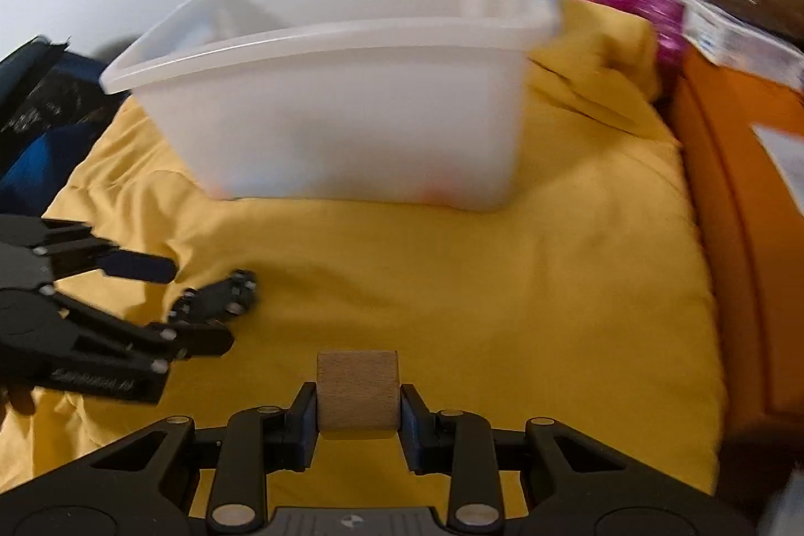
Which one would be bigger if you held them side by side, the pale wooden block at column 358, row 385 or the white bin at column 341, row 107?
the white bin

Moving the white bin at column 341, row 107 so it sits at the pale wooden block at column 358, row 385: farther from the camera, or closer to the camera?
closer

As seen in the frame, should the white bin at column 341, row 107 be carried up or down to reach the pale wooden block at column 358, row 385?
down

